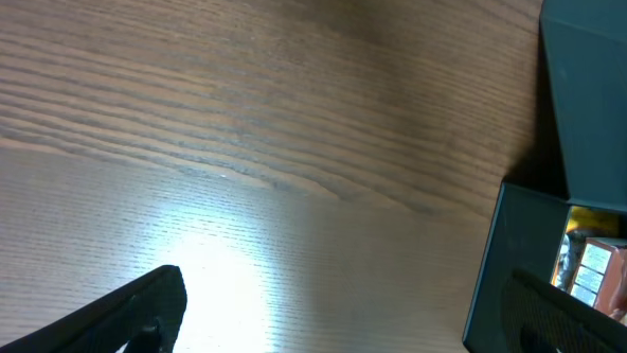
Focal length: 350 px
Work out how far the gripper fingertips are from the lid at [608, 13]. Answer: 16.3 inches, roughly.
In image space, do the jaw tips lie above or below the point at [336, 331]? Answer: In the picture, the jaw tips are above the point at [336, 331].
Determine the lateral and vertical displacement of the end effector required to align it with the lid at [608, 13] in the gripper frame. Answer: Move 10.7 inches right and 2.2 inches up.
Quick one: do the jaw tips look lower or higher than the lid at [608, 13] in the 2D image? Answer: In the 2D image, the jaw tips appear lower than the lid at [608, 13].
